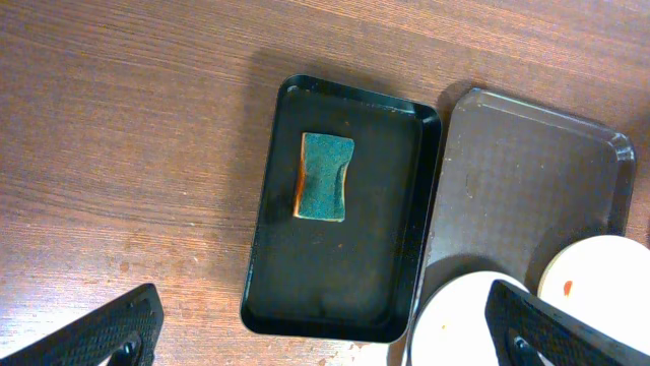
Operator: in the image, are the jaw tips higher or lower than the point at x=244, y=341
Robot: In the image, the jaw tips appear higher than the point at x=244, y=341.
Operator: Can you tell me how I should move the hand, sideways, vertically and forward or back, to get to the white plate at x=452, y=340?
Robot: You'd move 6.5 inches right, 11.8 inches down and 8.8 inches forward.
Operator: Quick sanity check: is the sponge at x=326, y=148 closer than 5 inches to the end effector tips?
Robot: no
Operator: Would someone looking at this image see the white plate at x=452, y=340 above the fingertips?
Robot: No.
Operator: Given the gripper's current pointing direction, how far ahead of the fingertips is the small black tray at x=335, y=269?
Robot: I'd say 9.3 inches.
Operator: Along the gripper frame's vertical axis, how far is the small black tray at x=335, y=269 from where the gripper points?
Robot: In the end effector's frame, the vertical correction needed to align with the small black tray at x=335, y=269 is 7.6 inches down.
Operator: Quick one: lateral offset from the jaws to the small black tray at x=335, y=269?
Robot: Should be 0.4 inches right.
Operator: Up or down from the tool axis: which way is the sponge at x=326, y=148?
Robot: To aim directly at the sponge at x=326, y=148, the end effector must shift, in its own frame, down.
